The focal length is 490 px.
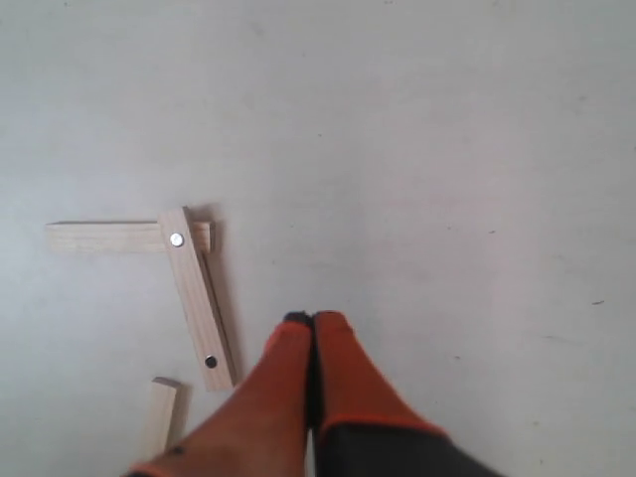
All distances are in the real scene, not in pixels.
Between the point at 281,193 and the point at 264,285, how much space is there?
0.183 feet

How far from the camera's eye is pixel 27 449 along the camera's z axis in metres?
0.328

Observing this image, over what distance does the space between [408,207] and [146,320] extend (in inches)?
6.89

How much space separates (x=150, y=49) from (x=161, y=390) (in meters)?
0.208

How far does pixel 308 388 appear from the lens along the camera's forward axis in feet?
0.299

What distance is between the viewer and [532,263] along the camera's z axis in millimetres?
259

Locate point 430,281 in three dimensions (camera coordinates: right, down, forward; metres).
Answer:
(0.063, 0.035, 0.270)

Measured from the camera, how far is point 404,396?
0.906 ft

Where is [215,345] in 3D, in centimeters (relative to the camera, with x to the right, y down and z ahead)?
(-6.0, 7.6, 29.1)

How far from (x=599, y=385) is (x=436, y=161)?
0.143 m

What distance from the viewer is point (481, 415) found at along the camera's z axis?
0.880 feet

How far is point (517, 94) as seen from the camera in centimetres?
25.5

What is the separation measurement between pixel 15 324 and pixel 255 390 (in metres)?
0.310

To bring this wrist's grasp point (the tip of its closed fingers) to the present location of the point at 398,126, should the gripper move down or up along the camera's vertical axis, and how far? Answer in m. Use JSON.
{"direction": "up", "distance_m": 0.082}

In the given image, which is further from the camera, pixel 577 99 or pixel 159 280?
pixel 159 280

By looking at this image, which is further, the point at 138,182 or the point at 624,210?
the point at 138,182

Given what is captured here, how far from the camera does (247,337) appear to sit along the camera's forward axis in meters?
0.293

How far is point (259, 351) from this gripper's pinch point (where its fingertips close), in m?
0.182

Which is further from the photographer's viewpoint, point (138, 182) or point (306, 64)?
point (138, 182)

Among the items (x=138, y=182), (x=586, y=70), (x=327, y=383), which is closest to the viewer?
(x=327, y=383)

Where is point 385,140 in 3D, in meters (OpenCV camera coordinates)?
(0.038, -0.043, 0.271)

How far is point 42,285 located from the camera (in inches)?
12.55

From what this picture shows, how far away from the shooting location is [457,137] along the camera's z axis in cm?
26.3

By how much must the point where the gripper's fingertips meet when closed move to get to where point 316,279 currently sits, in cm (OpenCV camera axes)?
(0.0, 0.4, 16.3)

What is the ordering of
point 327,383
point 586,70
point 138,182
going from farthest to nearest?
1. point 138,182
2. point 586,70
3. point 327,383

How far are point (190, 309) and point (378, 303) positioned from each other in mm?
111

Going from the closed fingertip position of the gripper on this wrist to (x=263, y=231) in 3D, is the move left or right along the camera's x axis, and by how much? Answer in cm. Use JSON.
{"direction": "left", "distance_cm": 3.1}
